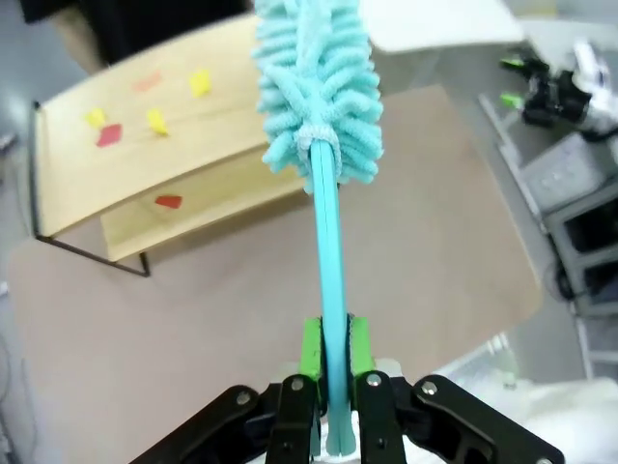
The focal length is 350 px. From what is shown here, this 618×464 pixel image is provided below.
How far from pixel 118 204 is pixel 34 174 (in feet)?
0.441

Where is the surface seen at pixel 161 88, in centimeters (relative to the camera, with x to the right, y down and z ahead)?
(-18.3, -18.0, 37.0)

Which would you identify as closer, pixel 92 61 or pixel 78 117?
pixel 78 117

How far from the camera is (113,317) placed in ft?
2.055

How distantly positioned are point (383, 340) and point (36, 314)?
2.533 ft

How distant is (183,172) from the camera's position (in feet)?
1.145

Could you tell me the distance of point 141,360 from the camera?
2.014 feet

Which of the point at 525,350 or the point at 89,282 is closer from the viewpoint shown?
the point at 89,282

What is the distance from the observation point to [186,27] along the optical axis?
578mm

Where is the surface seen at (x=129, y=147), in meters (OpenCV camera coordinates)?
(-0.208, -0.102, 0.351)

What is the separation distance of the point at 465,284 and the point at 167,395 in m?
0.656

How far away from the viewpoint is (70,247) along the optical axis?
373 millimetres

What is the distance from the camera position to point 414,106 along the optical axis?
783 mm

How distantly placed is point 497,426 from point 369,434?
3.6cm

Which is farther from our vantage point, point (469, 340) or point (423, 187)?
point (423, 187)

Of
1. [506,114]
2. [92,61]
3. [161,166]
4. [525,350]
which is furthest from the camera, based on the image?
[506,114]

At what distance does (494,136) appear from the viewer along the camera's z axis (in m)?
1.834

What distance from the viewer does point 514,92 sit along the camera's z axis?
1.941 m

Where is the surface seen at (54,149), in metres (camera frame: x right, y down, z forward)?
(-0.324, -0.110, 0.344)

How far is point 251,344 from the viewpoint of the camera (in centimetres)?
64.1

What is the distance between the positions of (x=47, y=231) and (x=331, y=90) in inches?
14.45

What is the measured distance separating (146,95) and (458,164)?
0.666 meters

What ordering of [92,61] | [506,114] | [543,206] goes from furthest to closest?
[506,114], [543,206], [92,61]
